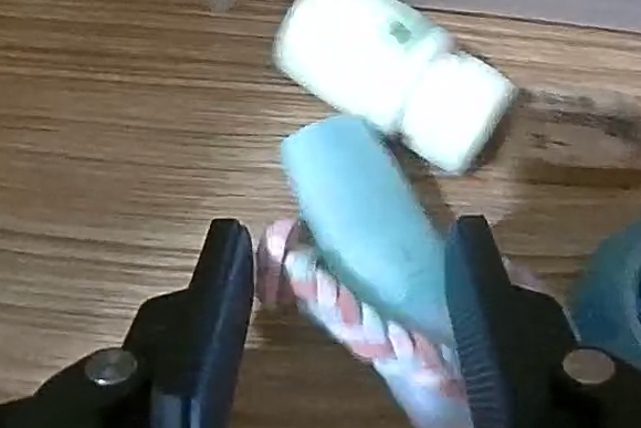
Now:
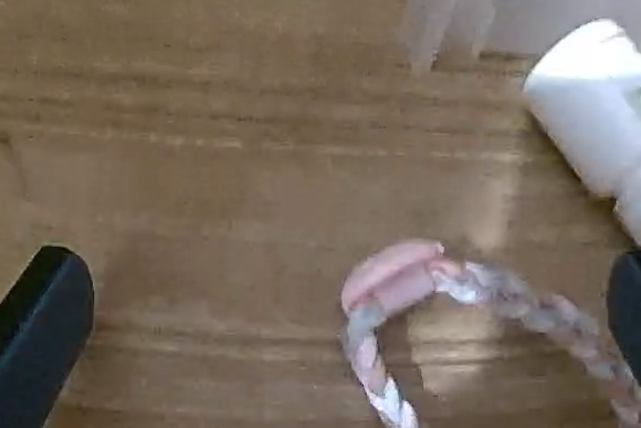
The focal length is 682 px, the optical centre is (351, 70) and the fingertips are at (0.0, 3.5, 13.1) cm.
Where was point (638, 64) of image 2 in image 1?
[385, 2]
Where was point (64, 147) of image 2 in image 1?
out of view
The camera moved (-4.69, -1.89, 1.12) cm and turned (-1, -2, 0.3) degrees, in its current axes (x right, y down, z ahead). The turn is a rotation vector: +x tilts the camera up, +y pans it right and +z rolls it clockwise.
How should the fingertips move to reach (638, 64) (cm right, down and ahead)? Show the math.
Match in image 1: (385, 2)
Lens distortion: too large to triangulate
Estimated depth ≈ 14.3 cm
Right of the camera ≈ 6.4 cm
Down from the camera ≈ -0.1 cm
Offset = (right, down, depth) − fingertips = (6.4, -0.1, 14.3) − (0.0, 3.5, 13.1) = (6.4, -3.6, 1.2) cm
Between the fingers? no
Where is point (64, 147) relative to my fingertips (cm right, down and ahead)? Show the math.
Match in image 1: out of view, so can't triangulate
Estimated depth ≈ 14.4 cm
Right of the camera ≈ -6.5 cm
Down from the camera ≈ 1.7 cm
Offset = (right, down, depth) − fingertips = (-6.5, 1.7, 14.4) − (0.0, 3.5, 13.1) = (-6.5, -1.8, 1.3) cm
Between the fingers? no
